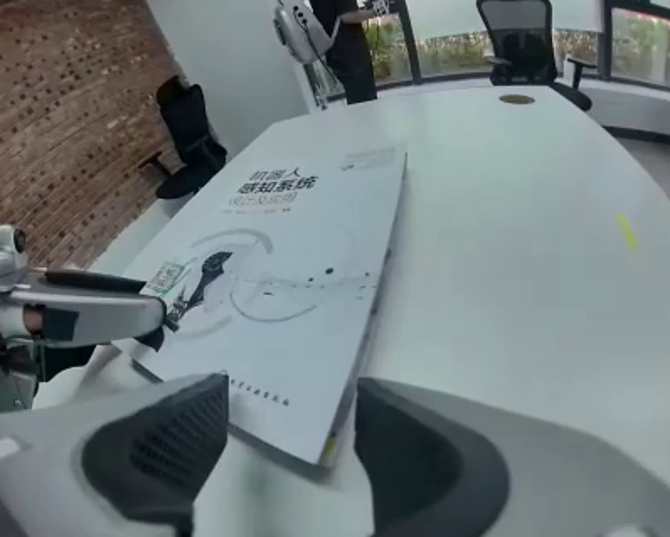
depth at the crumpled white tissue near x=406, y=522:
Not visible
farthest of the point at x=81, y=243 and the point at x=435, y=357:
The point at x=81, y=243
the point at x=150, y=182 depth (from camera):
66.4 inches
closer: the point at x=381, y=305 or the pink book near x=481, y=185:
Pink book not visible
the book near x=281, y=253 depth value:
7.0 inches
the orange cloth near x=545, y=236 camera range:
Not in this picture
